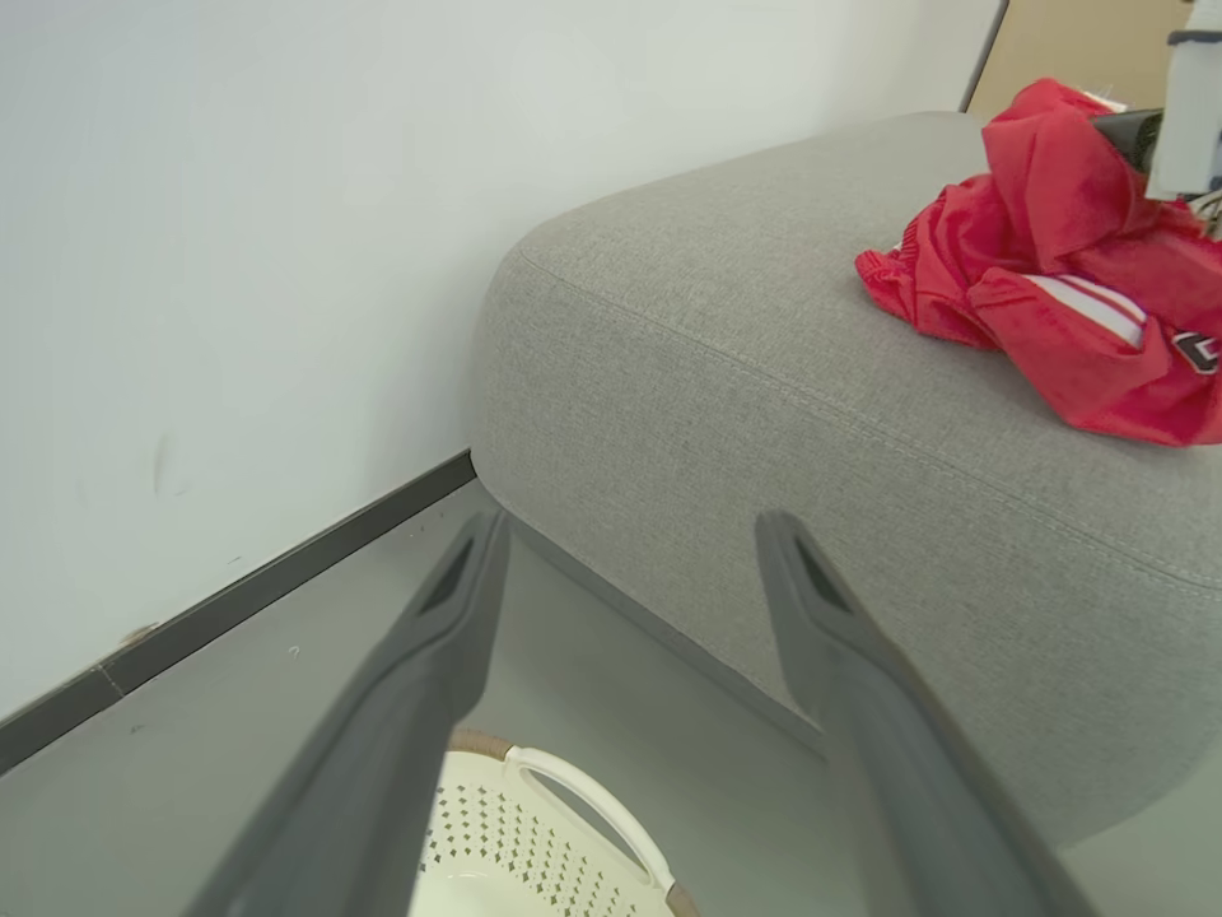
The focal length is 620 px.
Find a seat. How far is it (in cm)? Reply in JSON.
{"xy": [852, 447], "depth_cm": 33.8}
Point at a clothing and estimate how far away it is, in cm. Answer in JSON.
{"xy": [1086, 307], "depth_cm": 28.1}
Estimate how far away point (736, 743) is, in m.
0.530
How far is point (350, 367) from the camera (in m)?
0.522
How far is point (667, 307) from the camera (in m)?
0.396
